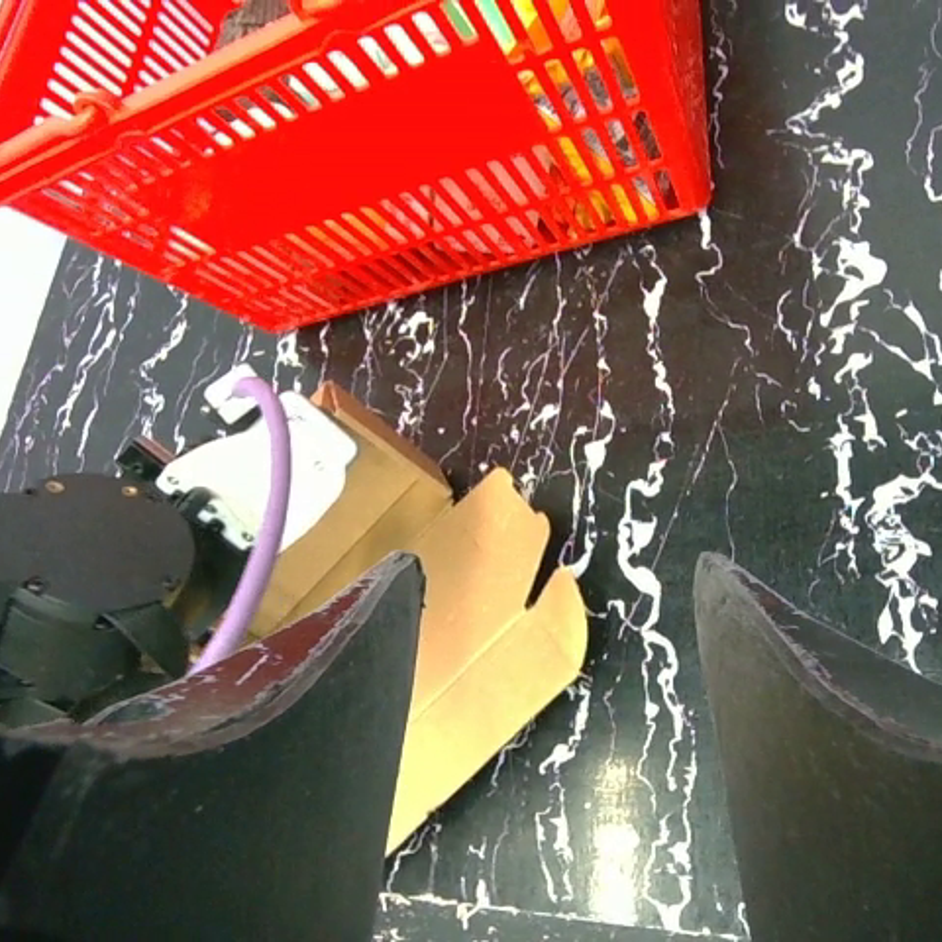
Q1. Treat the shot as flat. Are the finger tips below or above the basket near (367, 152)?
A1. Below

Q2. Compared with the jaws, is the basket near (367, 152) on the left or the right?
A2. Left

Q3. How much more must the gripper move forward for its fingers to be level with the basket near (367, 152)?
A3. Approximately 33.8 centimetres

